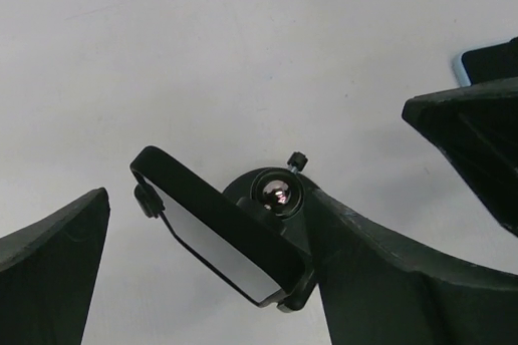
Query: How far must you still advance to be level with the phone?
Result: 22.2 centimeters
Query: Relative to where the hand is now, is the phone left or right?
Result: right
